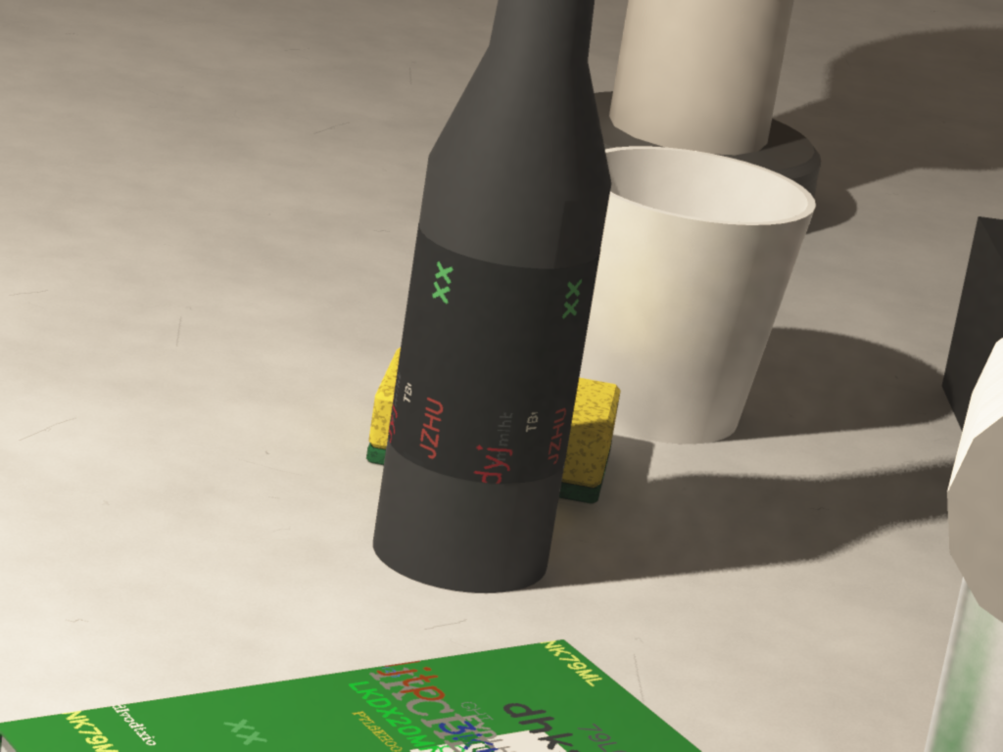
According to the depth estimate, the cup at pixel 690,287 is 1.1 m from the camera.
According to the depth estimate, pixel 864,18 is 1.9 m from the camera.
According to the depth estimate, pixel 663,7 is 1.4 m from the camera.
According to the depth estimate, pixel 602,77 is 1.6 m from the camera.
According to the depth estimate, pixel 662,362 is 1.1 m from the camera.
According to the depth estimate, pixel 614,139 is 1.4 m from the camera.
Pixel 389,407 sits 1.1 m from the camera.
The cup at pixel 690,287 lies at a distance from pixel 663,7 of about 0.3 m.
